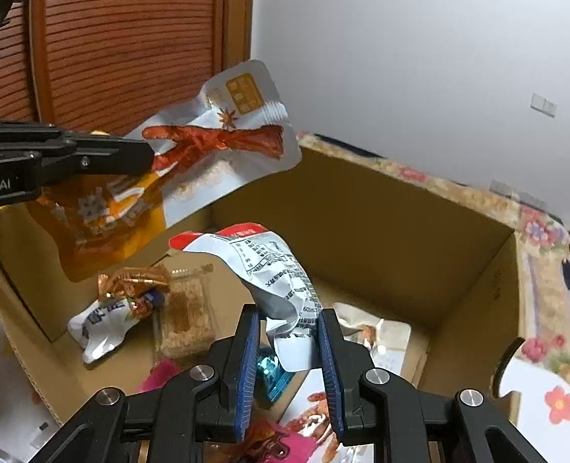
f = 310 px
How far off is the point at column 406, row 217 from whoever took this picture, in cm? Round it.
~22 centimeters
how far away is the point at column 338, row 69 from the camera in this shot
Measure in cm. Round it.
~177 centimeters
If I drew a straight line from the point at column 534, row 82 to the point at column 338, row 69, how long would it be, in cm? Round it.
~123 centimeters
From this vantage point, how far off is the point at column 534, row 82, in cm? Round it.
~118 centimeters
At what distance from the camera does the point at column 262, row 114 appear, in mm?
~161 millimeters
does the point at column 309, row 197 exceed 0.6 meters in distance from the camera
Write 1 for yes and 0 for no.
0
